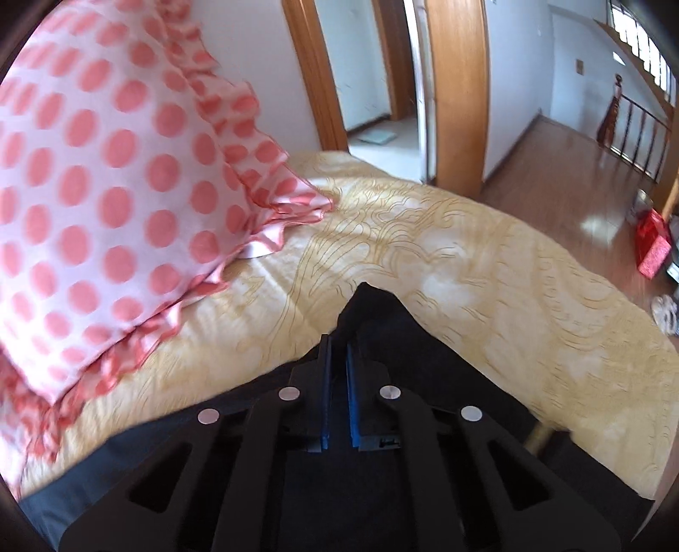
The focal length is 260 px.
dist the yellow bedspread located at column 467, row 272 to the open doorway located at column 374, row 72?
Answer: ~2626 millimeters.
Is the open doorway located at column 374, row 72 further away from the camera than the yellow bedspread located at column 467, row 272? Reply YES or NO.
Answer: YES.
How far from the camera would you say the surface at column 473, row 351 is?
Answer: ~136 millimeters.
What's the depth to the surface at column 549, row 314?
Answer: ~136 millimeters.
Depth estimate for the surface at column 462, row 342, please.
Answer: ~142 millimeters.
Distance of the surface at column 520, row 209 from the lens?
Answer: ~1219 millimeters.
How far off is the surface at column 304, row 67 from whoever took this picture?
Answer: ~339 millimeters.
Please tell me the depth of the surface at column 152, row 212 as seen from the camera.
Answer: ~157 millimeters.
